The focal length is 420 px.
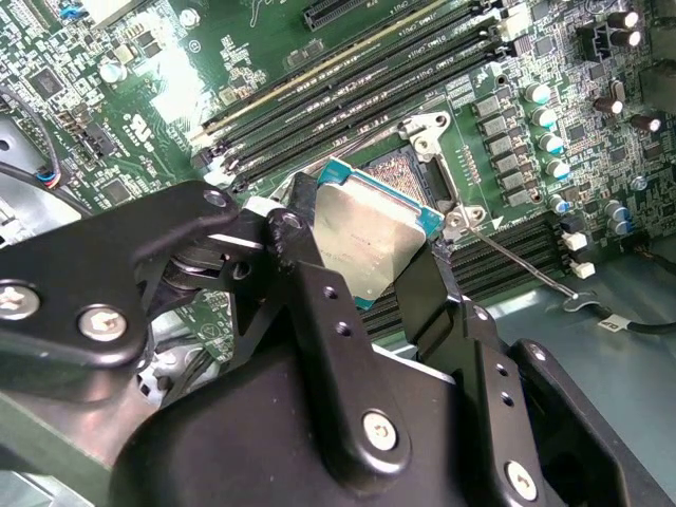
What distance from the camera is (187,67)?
0.636 feet

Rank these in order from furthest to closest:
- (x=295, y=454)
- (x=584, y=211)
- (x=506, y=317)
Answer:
(x=506, y=317), (x=584, y=211), (x=295, y=454)

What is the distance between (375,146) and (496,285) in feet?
0.372

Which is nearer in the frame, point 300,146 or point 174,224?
point 174,224

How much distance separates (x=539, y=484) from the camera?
0.064m

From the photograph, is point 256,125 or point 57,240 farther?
point 256,125

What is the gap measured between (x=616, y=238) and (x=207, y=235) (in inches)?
9.14

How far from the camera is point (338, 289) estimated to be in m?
0.089

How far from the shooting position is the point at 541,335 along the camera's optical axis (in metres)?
0.228

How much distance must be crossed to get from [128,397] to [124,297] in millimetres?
16

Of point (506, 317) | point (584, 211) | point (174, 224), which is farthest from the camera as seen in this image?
point (506, 317)

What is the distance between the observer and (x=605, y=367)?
0.642 feet

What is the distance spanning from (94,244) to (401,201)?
0.322ft

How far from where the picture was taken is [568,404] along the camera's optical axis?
9.3 centimetres

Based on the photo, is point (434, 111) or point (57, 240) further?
point (434, 111)

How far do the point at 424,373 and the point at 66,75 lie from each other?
0.212m

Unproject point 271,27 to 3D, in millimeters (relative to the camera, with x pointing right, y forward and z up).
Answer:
(-29, 186, 100)

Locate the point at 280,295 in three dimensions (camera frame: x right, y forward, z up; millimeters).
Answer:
(-12, 93, -10)

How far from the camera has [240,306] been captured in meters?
0.114

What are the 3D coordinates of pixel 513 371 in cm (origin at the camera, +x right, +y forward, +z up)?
(3.9, 9.1, -2.6)

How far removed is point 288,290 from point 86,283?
3.8 cm

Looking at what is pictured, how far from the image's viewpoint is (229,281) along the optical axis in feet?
0.360

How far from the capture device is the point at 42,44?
19.0 cm
